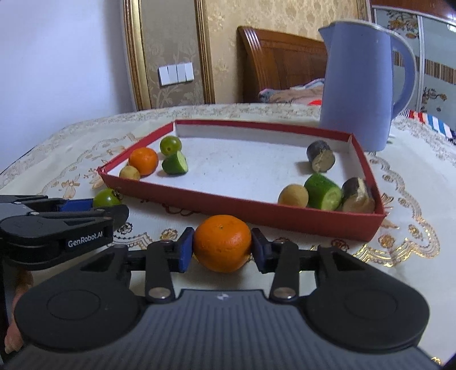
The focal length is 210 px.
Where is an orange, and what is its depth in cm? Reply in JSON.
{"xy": [223, 243], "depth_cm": 11.8}
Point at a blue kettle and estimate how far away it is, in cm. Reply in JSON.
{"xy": [362, 85], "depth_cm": 27.0}
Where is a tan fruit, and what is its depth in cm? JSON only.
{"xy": [293, 195], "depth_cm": 18.6}
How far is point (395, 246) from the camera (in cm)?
14.5
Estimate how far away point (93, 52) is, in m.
0.701
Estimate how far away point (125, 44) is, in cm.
72.2
